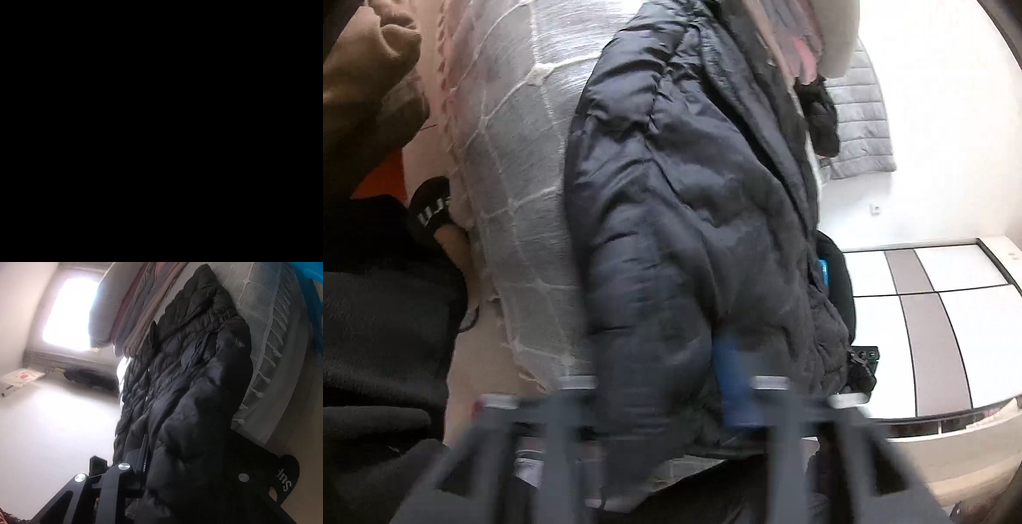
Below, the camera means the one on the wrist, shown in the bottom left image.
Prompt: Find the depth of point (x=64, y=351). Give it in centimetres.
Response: 204.5 centimetres

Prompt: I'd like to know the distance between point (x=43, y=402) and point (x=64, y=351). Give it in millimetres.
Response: 1044 millimetres

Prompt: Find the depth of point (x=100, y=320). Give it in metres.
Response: 0.787 metres

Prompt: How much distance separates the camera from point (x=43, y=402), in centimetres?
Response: 145.7 centimetres

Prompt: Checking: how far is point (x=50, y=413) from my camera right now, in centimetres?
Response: 139.2 centimetres

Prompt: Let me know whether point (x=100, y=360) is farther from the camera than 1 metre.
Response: yes

